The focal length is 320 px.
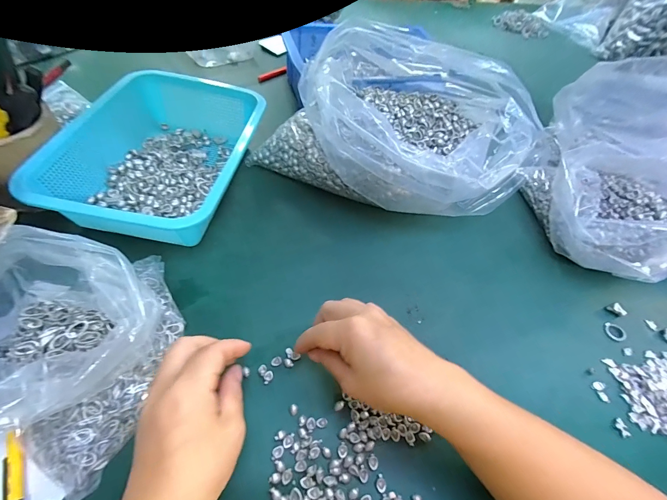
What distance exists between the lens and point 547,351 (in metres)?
0.35

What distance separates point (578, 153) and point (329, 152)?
355 millimetres

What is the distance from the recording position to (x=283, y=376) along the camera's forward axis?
301 mm

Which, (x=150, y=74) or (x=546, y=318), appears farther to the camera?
(x=150, y=74)

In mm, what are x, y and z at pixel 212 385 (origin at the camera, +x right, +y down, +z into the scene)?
(-82, 91, 217)

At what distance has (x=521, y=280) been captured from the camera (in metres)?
0.39

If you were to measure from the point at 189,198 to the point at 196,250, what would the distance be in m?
0.08

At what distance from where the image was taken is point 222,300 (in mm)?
341

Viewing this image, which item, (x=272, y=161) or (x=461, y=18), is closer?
(x=272, y=161)

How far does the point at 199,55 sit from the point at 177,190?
36.9 cm

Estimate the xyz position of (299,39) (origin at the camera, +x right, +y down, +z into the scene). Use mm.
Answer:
(-63, -394, 601)

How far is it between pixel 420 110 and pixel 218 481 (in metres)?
0.45

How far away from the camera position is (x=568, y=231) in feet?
1.31

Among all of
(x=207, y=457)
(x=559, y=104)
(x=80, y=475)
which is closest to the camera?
(x=207, y=457)

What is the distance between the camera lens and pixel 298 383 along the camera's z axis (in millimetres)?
300

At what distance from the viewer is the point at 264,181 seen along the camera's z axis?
17.96 inches

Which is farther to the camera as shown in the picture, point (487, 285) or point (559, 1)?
point (559, 1)

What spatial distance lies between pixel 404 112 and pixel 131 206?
0.37m

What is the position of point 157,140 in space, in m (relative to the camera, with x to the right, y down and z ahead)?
(-0.252, -0.156, 0.459)

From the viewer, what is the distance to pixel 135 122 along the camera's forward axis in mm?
441

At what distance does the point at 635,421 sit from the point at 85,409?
0.49 metres

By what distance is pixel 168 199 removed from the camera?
393 millimetres

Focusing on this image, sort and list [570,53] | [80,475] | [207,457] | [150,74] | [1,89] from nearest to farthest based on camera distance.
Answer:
1. [207,457]
2. [80,475]
3. [1,89]
4. [150,74]
5. [570,53]
